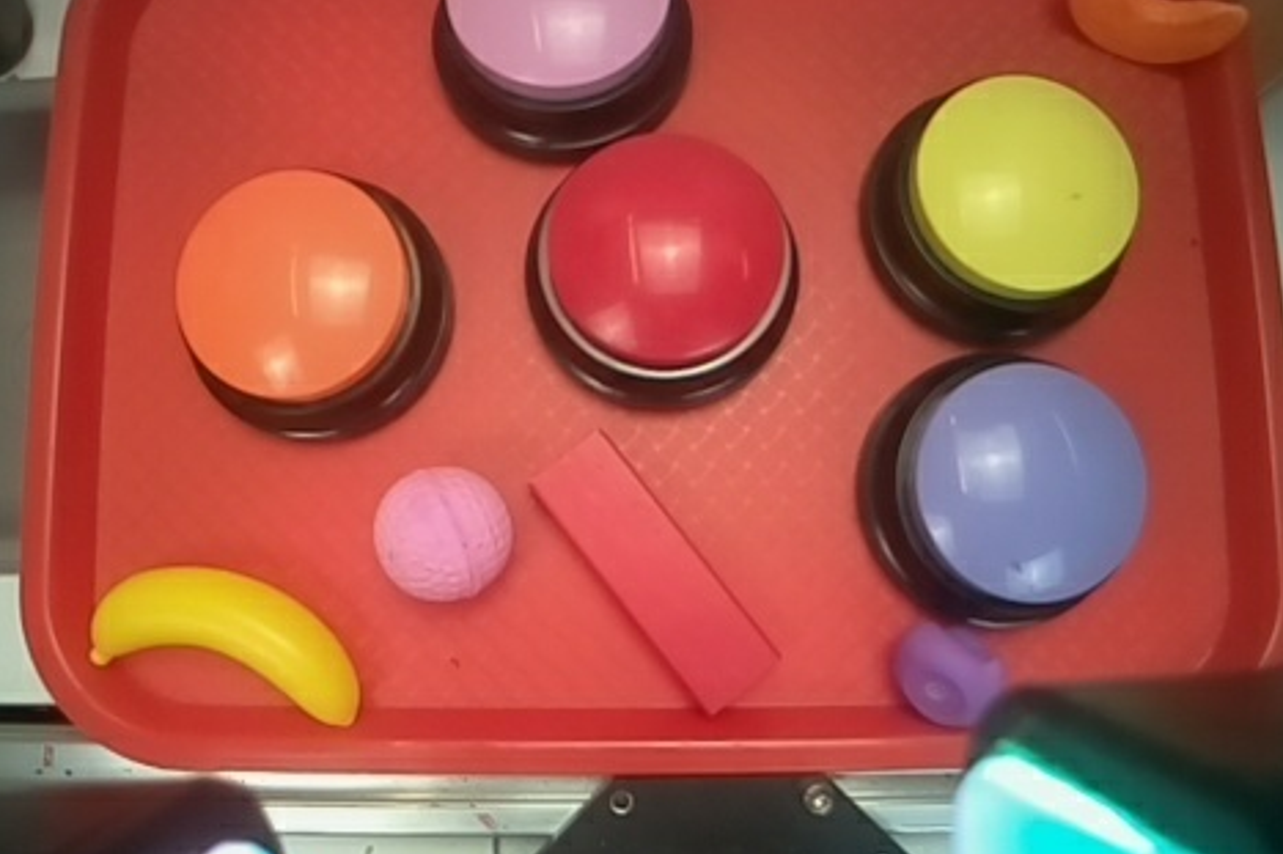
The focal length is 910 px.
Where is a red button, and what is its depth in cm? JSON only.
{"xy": [663, 248], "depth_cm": 25.9}
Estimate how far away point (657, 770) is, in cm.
27.3
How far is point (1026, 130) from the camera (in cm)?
26.4
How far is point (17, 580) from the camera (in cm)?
29.0
